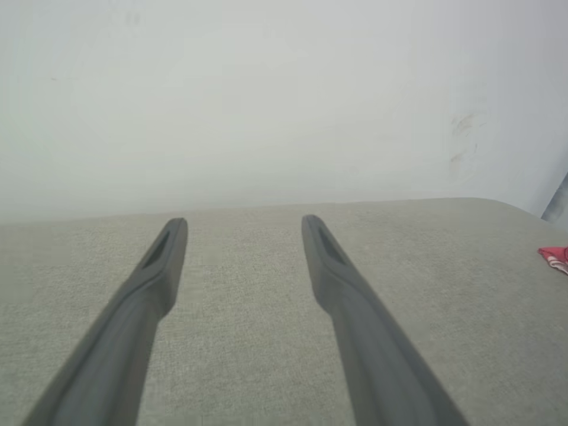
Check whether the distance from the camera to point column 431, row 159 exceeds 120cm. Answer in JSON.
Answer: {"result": false}
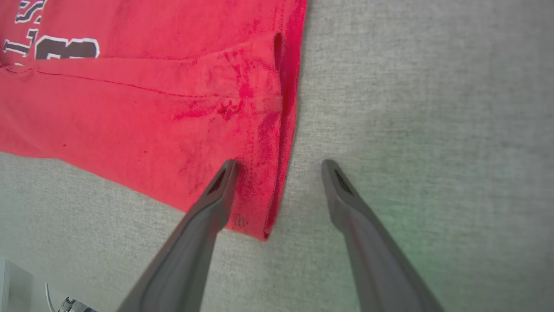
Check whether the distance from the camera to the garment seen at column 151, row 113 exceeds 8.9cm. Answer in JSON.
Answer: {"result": true}
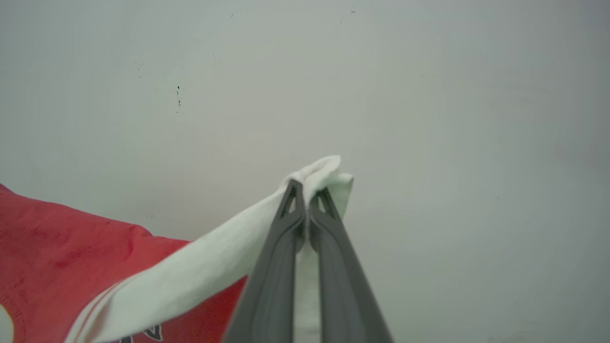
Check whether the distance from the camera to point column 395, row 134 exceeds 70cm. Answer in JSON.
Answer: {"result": false}
